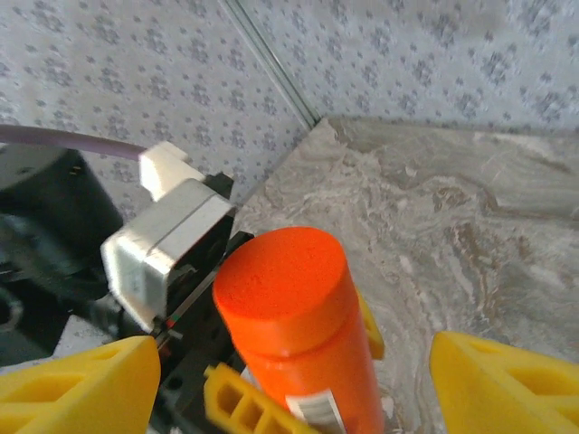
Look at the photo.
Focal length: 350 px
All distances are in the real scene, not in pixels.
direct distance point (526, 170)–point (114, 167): 0.709 m
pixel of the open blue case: not in view
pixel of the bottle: (294, 308)
